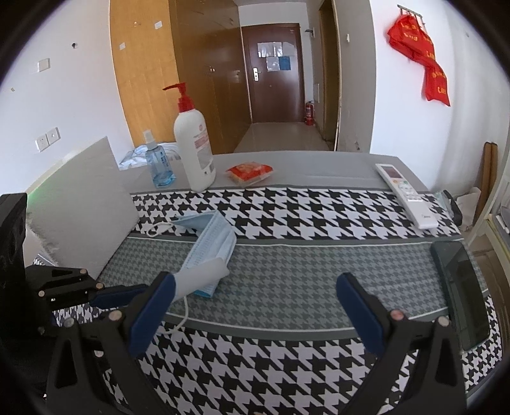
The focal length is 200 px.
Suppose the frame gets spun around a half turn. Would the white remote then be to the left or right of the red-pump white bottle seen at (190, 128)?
left
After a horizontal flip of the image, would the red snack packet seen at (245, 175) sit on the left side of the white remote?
no
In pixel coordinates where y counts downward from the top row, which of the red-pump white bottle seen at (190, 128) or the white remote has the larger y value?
the white remote
